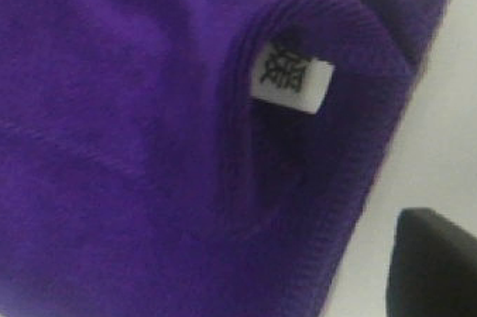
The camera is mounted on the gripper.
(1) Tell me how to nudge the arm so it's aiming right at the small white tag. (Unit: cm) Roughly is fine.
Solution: Translate 3 cm to the right and 2 cm up.
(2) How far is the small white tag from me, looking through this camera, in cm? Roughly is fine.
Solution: I'd say 16 cm.
